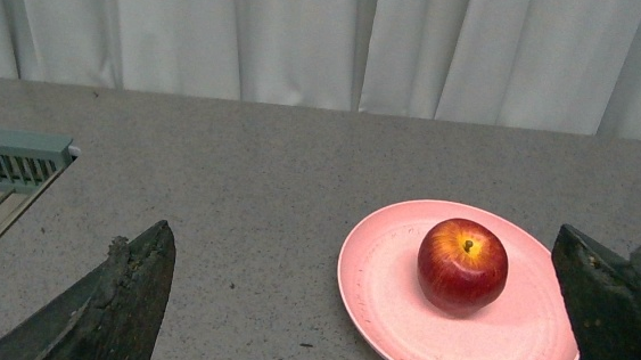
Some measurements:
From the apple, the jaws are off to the left as seen in the photo.
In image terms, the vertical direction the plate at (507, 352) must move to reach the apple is up.
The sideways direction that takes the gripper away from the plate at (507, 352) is left.
